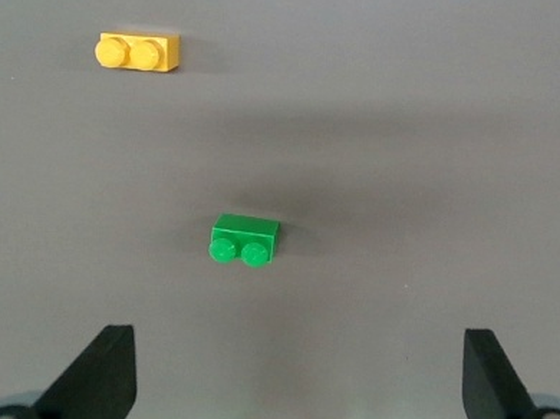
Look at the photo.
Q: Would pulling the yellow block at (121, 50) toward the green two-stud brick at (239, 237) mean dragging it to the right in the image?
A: Yes.
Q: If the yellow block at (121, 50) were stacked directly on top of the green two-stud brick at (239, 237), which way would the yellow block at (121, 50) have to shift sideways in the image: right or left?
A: Right.
